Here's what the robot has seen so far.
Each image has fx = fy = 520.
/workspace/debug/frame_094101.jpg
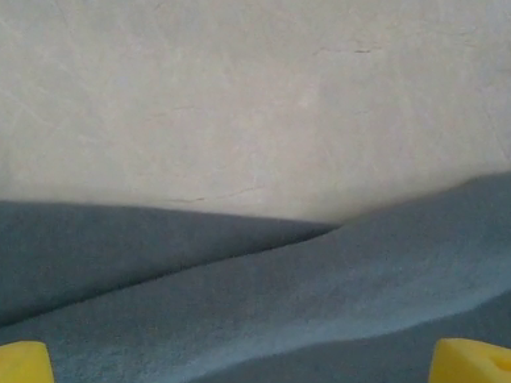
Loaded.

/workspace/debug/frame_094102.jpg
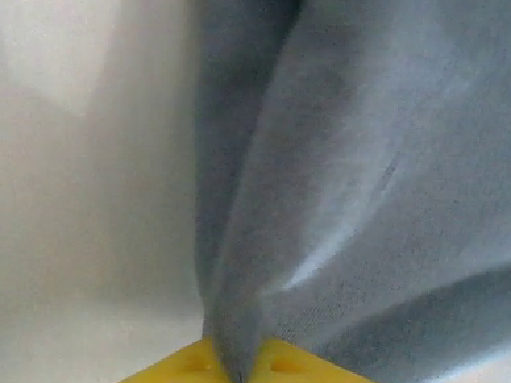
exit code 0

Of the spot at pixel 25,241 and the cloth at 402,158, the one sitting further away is the cloth at 402,158.
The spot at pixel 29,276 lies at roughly 0.085 metres from the camera.
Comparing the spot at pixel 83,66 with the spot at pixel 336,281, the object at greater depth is the spot at pixel 336,281.
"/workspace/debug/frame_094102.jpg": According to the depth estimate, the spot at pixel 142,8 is 0.078 metres from the camera.
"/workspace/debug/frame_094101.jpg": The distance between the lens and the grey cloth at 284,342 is 0.196 metres.
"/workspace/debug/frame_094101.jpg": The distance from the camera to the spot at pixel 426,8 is 0.249 metres.
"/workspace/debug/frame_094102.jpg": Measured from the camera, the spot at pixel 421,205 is 0.135 metres away.
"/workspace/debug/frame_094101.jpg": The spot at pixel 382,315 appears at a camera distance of 0.212 metres.
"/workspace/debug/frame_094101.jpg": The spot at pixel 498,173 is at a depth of 0.279 metres.
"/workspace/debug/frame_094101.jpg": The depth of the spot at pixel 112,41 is 0.174 metres.
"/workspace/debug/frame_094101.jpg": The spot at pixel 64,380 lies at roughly 0.159 metres from the camera.
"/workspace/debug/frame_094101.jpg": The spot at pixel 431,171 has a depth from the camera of 0.254 metres.
